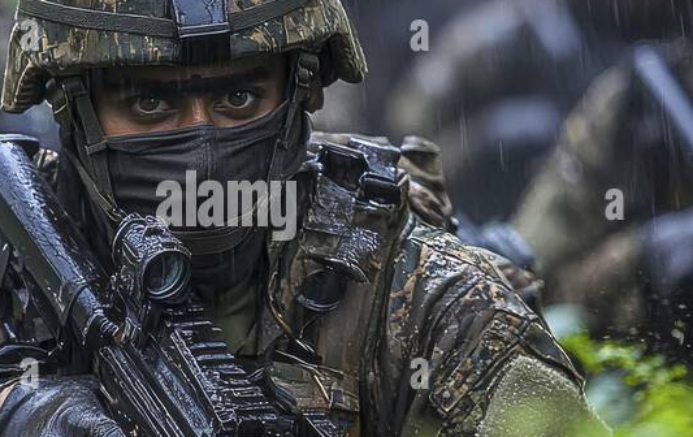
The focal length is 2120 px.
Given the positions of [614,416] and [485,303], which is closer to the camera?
[485,303]

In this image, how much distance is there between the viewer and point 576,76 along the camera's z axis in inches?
449

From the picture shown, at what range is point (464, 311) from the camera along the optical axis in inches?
166

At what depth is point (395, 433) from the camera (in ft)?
14.0

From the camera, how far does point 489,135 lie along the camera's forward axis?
11.5 m

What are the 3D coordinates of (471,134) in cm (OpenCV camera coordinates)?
(68, -46, 1169)

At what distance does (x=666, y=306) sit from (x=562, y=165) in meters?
1.60

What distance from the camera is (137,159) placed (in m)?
4.05

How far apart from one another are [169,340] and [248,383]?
0.54 ft

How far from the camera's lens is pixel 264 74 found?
13.5 ft

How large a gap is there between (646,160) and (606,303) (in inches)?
39.2

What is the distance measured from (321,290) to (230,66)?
1.62 ft

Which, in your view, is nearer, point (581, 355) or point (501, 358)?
point (501, 358)

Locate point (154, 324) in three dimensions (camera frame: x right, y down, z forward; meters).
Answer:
(-0.35, 0.19, 3.83)

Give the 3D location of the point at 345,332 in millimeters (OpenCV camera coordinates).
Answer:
(-3, 226, 4217)

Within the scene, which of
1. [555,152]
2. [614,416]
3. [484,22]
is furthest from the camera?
[484,22]

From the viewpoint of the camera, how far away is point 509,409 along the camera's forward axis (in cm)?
408

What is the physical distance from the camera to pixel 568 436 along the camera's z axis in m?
4.10

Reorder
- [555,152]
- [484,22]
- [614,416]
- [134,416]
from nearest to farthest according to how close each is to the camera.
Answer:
[134,416] → [614,416] → [555,152] → [484,22]

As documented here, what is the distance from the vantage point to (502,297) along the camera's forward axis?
4.24 m

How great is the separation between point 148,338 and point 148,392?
12 centimetres

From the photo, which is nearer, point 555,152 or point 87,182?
point 87,182

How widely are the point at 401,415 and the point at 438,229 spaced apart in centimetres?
51
